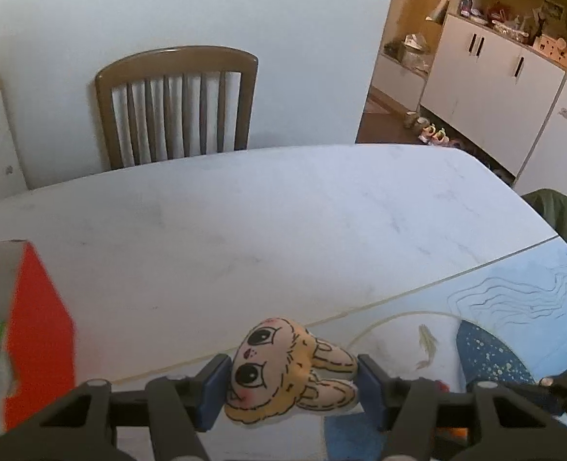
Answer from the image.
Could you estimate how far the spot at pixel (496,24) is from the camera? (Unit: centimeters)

Looks like 168.7 centimeters.

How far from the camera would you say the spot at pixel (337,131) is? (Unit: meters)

Estimated at 1.363 meters.

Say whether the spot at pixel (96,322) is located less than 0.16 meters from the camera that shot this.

no

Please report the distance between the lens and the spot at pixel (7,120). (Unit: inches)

Looks like 30.1 inches.

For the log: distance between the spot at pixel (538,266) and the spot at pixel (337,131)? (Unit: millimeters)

They're about 1049 millimeters apart.

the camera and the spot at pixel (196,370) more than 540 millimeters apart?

no

